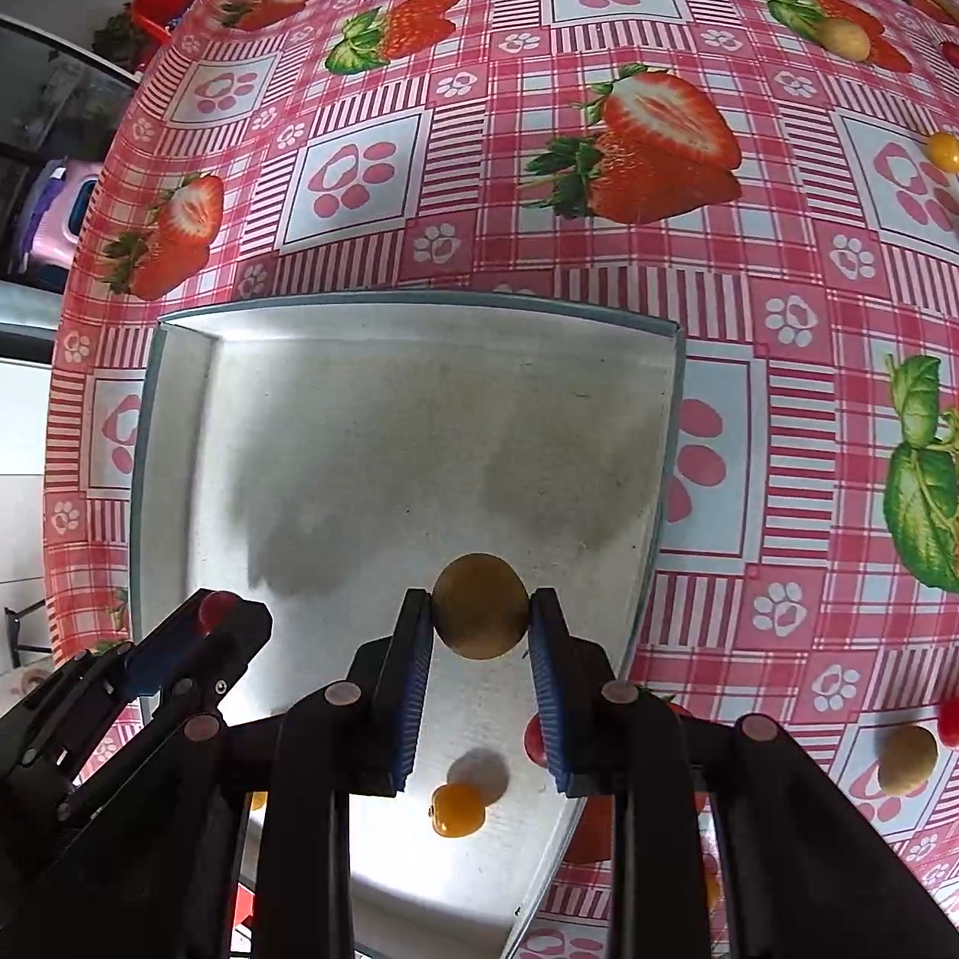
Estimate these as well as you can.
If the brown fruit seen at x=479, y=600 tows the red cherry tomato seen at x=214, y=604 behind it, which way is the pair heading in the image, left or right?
right
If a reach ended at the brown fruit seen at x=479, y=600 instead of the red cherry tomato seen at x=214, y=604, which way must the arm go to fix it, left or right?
left
